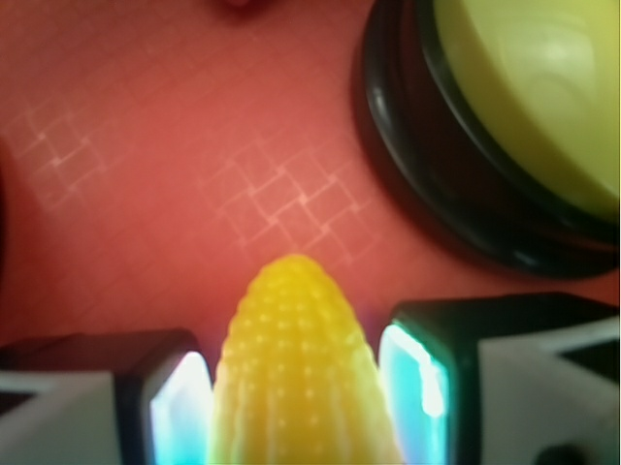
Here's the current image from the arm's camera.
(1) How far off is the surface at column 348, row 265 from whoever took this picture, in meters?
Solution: Close to 0.072 meters.
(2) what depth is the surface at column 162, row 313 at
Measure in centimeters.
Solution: I'd say 6.9 centimeters.
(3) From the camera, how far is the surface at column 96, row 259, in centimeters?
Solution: The surface at column 96, row 259 sits about 6.9 centimeters away.
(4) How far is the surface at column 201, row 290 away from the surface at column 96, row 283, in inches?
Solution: Best guess: 0.9 inches.
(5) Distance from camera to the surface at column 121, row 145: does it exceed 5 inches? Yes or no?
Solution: No.
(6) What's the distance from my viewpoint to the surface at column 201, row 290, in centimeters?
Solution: Somewhere near 7.0 centimeters.
